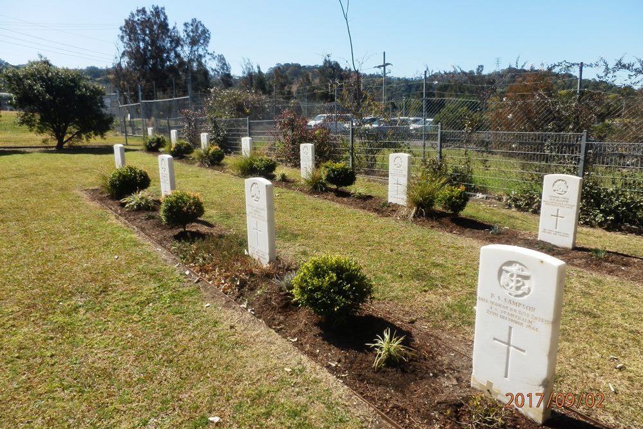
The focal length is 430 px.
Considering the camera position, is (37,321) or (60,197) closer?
(37,321)

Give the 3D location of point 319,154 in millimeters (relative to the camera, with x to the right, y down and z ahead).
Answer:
(-58, -2110, 15252)

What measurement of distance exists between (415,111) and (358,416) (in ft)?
46.4

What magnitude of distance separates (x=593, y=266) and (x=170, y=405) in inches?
233

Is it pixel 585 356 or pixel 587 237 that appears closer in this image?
pixel 585 356

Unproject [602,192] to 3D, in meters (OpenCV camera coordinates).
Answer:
(5.62, -0.45, 8.63)

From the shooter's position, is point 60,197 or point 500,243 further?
point 60,197

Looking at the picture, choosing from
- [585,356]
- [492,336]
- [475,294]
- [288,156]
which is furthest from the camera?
[288,156]

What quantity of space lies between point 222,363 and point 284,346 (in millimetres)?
593

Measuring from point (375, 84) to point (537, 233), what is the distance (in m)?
10.3

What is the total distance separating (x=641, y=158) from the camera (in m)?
8.38

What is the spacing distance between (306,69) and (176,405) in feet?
218

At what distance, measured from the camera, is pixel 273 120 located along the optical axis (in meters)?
18.0

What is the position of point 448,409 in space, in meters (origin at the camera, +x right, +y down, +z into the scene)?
(0.89, 1.37, 3.03)

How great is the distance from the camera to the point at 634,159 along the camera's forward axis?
8.43 m

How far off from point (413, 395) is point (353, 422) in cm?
53

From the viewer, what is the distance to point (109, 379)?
3522 mm

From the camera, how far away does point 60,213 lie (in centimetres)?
923

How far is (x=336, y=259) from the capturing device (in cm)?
421

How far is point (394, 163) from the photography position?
9876 millimetres

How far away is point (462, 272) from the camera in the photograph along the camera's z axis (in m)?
5.95

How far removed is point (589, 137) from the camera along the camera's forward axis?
9.17m

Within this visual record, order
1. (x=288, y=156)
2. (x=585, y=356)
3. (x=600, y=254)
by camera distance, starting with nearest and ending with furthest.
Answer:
(x=585, y=356), (x=600, y=254), (x=288, y=156)
